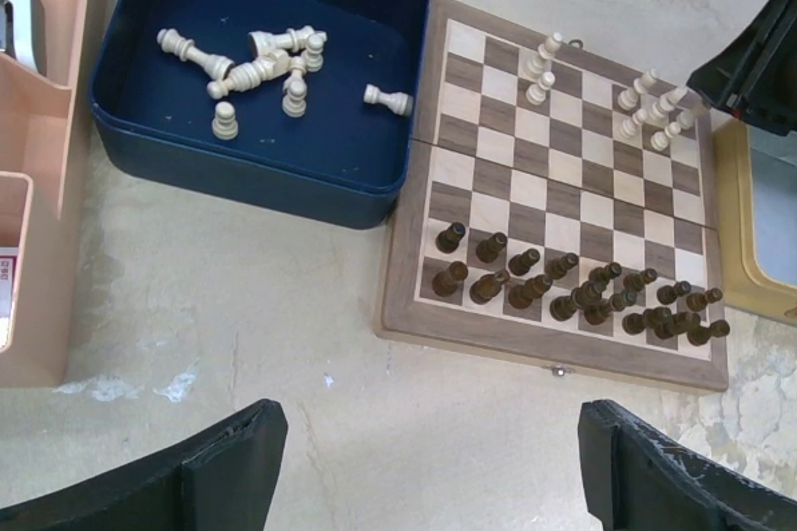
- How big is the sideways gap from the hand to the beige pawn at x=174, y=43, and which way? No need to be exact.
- Left by 0.19 m.
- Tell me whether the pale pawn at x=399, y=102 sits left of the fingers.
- Yep.
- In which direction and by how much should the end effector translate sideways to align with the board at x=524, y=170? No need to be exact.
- Right by 0.05 m.
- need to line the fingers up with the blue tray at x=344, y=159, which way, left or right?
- Left.
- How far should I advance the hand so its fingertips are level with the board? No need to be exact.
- 0.30 m.
